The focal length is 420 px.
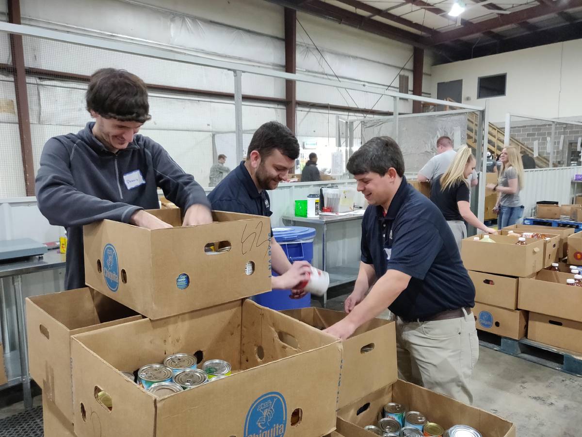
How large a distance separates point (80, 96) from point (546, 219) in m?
6.12

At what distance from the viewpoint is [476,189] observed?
5.22 m

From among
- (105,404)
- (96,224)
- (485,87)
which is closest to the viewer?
(105,404)

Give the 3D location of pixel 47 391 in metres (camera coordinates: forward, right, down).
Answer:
(1.06, -0.62, 0.44)

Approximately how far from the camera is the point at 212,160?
15.0 ft

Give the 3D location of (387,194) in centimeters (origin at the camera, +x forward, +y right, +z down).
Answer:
(157, 36, -9)

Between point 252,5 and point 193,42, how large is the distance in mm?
1541

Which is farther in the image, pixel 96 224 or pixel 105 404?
pixel 96 224

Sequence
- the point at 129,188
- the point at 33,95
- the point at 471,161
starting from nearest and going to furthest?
the point at 129,188
the point at 471,161
the point at 33,95

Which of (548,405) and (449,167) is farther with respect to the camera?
(449,167)

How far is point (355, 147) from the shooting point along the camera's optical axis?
19.8 feet

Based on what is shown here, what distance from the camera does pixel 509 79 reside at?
417 inches

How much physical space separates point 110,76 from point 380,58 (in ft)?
33.4

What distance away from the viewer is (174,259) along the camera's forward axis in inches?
38.2

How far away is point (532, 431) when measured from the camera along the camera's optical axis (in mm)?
2191

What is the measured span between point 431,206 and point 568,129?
30.7ft

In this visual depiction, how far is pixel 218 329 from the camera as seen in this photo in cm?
122

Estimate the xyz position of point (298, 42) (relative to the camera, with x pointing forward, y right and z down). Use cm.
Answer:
(843, 14, -353)

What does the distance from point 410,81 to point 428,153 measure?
6409mm

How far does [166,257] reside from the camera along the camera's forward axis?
0.95m

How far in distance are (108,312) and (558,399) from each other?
8.47 ft

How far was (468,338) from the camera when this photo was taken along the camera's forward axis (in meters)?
1.59

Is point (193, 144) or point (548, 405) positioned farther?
point (193, 144)
